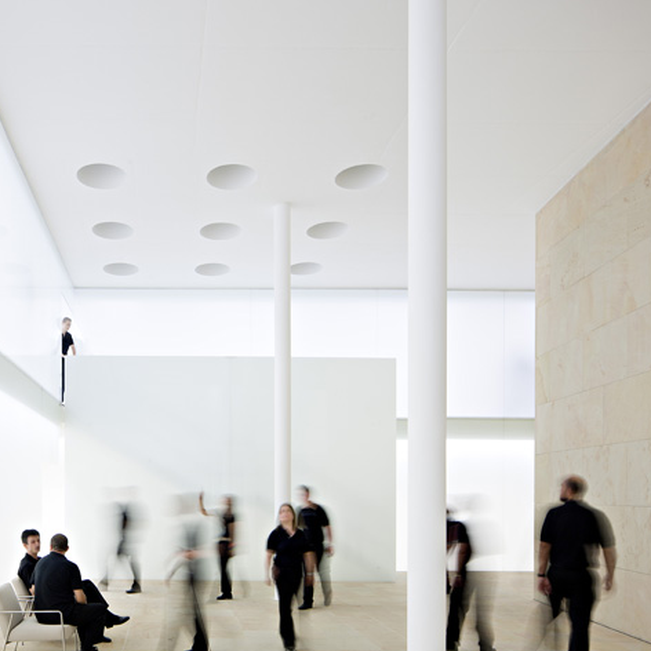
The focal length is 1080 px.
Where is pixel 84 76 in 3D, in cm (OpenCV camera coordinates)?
(-222, -229, 983)

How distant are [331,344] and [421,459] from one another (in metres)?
14.1

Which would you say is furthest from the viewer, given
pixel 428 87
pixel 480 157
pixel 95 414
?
pixel 95 414

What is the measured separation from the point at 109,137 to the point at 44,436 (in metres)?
5.67

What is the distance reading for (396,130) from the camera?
11.4 metres

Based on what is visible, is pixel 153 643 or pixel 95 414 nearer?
pixel 153 643

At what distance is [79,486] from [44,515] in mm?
2250

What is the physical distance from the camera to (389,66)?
9.73 meters

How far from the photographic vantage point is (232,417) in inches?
724

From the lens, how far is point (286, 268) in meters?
14.0

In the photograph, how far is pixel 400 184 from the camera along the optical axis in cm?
1329

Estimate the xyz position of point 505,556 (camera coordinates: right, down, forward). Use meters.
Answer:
(3.36, 4.32, 20.28)

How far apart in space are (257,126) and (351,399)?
310 inches

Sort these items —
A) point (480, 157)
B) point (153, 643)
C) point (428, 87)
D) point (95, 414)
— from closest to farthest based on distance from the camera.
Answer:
point (428, 87) < point (153, 643) < point (480, 157) < point (95, 414)

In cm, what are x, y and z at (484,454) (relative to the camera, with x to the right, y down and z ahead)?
(301, 244, 2048)

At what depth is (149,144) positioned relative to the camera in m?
11.8

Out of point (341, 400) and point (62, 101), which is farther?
point (341, 400)

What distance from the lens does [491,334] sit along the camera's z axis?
20607 mm

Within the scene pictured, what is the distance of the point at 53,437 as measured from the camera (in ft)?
54.8

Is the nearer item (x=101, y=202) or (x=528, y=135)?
(x=528, y=135)

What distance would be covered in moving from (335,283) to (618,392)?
9.03 metres

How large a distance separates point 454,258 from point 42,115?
8.40 m

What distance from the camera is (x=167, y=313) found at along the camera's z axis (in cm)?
2016
